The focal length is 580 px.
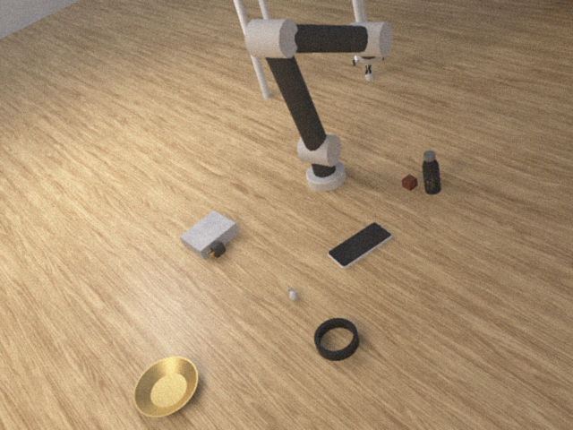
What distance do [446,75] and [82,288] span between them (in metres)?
1.339

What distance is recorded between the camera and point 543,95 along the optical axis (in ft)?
5.675

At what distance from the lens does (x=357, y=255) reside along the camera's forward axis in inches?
55.73

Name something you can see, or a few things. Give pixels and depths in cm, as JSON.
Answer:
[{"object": "plate", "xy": [166, 386], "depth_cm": 127.0}, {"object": "phone", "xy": [359, 245], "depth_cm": 144.1}, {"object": "box", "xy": [209, 234], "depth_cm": 157.0}, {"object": "bottle", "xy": [431, 173], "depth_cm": 147.7}]

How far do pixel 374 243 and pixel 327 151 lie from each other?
0.291 m

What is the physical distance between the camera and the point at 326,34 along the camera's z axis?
1373 millimetres

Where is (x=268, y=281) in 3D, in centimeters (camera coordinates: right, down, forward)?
(-4.6, 16.6, 143.6)

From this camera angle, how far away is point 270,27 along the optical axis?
50.59 inches

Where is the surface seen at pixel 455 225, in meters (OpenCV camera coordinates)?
(0.417, 0.025, 1.423)

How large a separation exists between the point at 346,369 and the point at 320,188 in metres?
0.593

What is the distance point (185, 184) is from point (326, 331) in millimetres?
784

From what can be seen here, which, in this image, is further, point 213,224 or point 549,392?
point 213,224

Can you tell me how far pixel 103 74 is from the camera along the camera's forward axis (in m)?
2.680

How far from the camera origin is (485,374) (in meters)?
1.112

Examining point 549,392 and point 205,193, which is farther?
point 205,193

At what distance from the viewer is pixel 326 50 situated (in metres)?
1.400

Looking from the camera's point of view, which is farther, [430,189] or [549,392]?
[430,189]

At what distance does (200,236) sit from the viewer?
5.160 feet
